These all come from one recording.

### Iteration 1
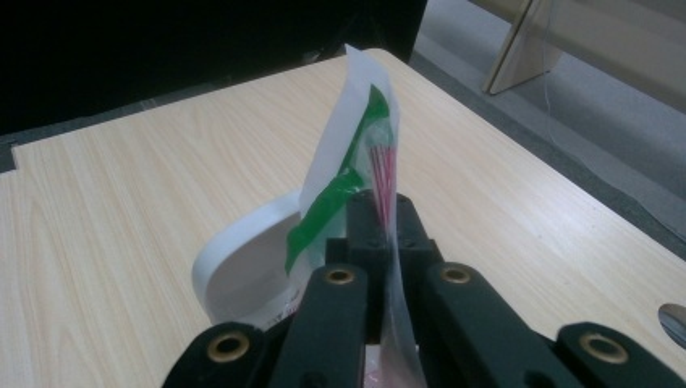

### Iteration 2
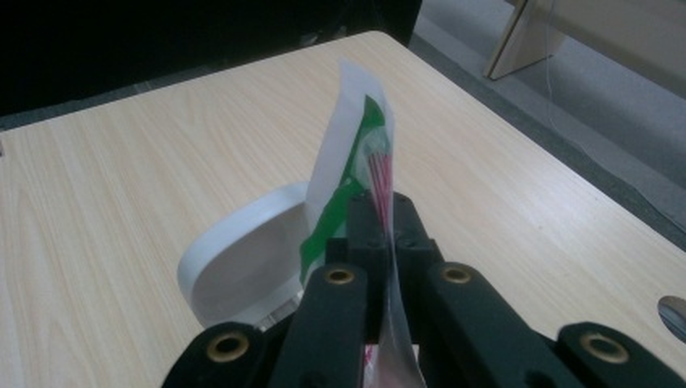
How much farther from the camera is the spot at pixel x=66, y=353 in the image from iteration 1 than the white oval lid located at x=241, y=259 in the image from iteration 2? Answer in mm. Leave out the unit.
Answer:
122
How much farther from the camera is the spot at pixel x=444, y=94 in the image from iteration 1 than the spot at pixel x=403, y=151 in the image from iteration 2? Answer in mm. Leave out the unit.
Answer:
115
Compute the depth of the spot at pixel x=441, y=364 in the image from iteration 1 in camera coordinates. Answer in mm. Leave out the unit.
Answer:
66
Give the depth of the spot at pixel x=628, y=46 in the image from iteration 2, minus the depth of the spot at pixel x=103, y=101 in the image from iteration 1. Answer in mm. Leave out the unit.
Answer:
636
